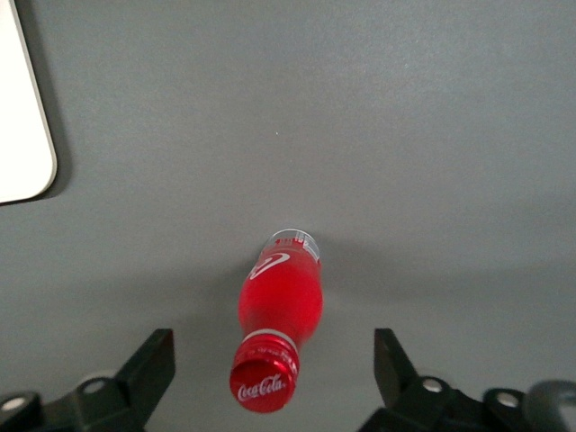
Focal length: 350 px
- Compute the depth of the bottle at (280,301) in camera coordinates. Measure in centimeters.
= 16.7
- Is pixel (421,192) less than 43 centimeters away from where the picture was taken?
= yes
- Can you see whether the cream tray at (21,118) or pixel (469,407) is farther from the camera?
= cream tray at (21,118)
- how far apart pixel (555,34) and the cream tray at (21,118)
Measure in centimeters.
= 44.5
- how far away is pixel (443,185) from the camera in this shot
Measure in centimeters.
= 29.6
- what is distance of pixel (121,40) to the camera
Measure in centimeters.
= 29.2
